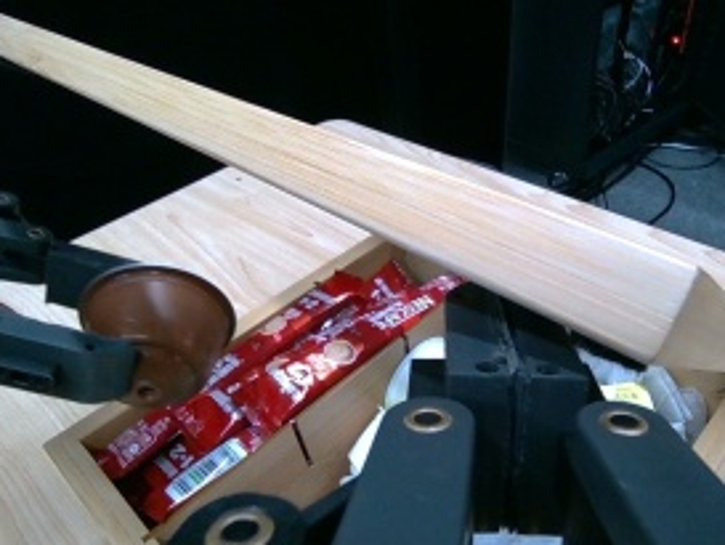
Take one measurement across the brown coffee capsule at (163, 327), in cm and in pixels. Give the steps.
Physical size ≈ 4.8 cm
Endpoints: (129, 266), (197, 389)
Apparent size = sqrt((197 - 129)^2 + (389 - 266)^2) = 141 px
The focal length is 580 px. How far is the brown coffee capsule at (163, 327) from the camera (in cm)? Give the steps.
Depth = focal length * physical size / apparent size = 580 * 4.8 / 141 = 19.7 cm
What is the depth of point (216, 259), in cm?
48.0
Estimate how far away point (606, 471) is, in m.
0.064
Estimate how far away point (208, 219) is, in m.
0.530
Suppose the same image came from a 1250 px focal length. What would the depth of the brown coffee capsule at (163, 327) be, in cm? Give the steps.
Depth = focal length * physical size / apparent size = 1250 * 4.8 / 141 = 42.6 cm
